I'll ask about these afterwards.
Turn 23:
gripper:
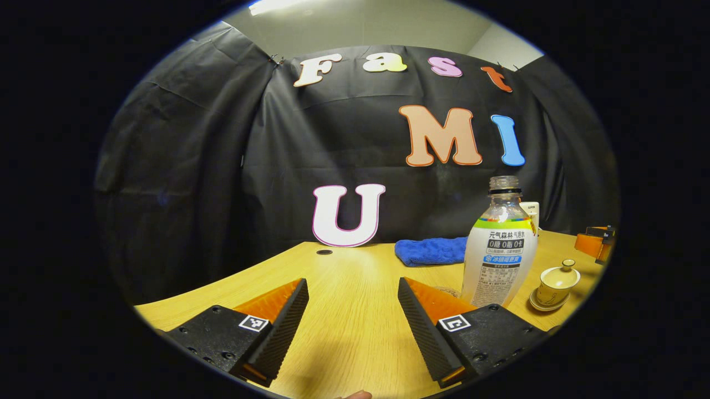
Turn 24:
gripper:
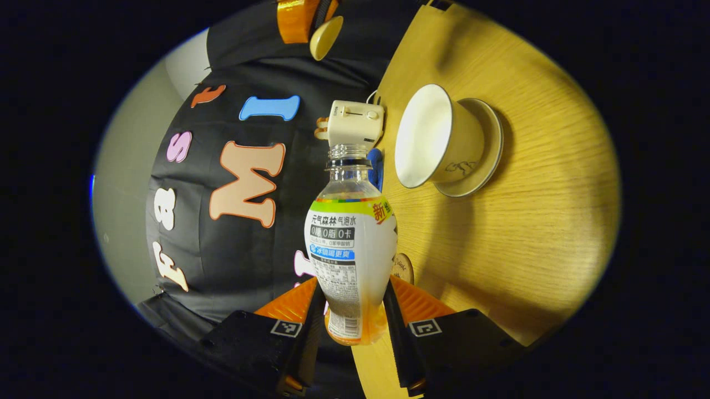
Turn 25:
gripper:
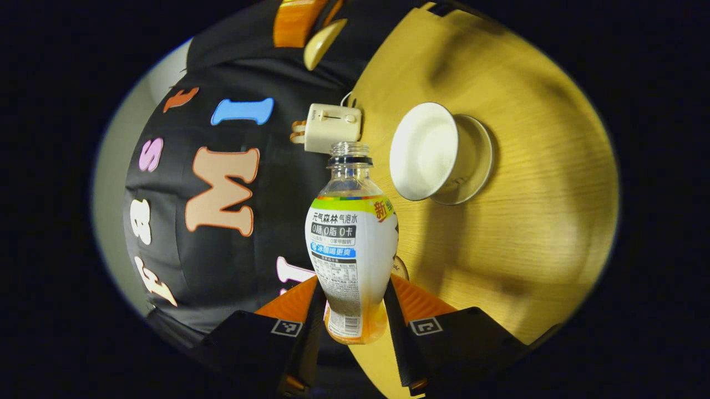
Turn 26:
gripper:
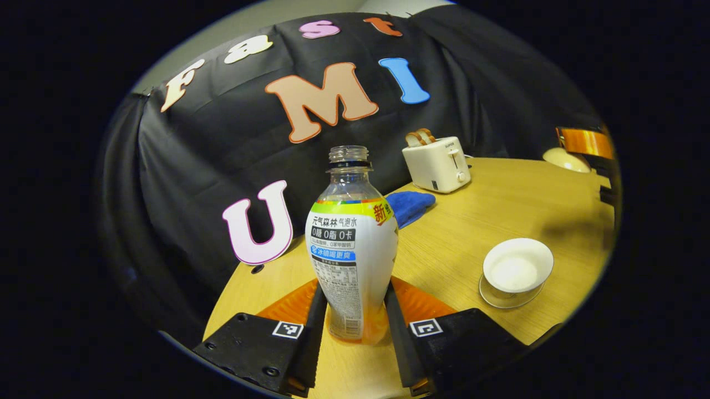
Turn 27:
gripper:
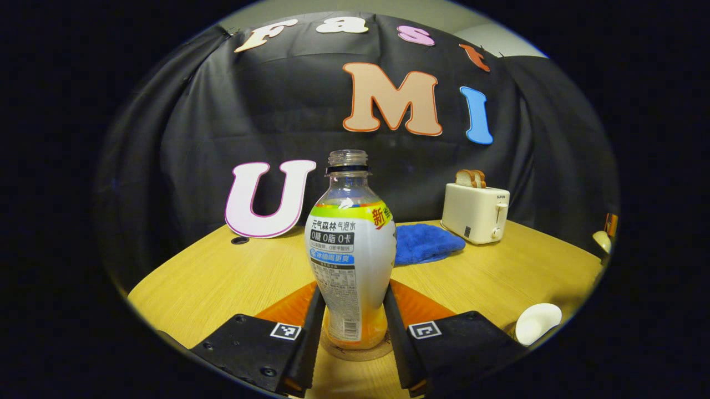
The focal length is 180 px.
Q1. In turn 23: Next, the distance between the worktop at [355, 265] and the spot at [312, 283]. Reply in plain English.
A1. I get 13.9cm.

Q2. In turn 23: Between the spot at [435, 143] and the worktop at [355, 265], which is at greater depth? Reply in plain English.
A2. I'd go with the spot at [435, 143].

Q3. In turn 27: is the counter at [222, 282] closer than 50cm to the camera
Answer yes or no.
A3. Yes

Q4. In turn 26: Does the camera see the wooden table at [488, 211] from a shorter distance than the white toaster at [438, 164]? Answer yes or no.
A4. Yes

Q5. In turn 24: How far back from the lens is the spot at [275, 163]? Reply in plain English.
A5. Roughly 62.2cm.

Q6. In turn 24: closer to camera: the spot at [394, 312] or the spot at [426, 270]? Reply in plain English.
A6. That's the spot at [394, 312].

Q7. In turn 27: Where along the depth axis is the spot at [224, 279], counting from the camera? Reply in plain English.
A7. Looks like 21.6cm.

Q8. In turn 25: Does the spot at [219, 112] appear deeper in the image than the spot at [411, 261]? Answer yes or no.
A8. Yes

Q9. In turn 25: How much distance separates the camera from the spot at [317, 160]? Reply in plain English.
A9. Its depth is about 66.1cm.

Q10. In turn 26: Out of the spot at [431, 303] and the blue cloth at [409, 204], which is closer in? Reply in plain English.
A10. The spot at [431, 303] is closest.

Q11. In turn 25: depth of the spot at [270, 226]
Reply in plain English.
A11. It's about 58.6cm away.

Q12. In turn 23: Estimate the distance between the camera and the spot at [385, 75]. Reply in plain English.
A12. I'd estimate 66.4cm.

